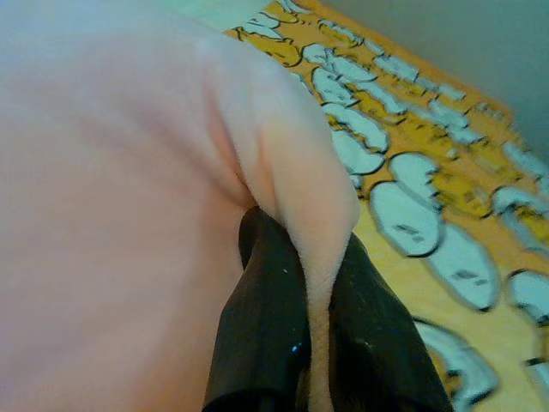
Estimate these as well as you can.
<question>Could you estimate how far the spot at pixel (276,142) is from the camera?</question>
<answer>About 3.3 in.</answer>
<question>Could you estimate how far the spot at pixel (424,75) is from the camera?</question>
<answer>About 39.2 in.</answer>
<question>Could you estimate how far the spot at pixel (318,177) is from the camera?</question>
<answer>About 3.0 in.</answer>
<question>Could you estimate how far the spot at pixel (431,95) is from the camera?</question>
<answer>About 34.9 in.</answer>
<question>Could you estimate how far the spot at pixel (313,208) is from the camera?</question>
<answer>About 2.8 in.</answer>
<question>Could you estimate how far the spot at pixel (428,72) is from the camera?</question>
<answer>About 40.8 in.</answer>
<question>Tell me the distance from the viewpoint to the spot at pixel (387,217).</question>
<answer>About 17.3 in.</answer>
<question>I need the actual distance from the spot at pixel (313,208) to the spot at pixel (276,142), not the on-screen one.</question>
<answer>About 0.8 in.</answer>
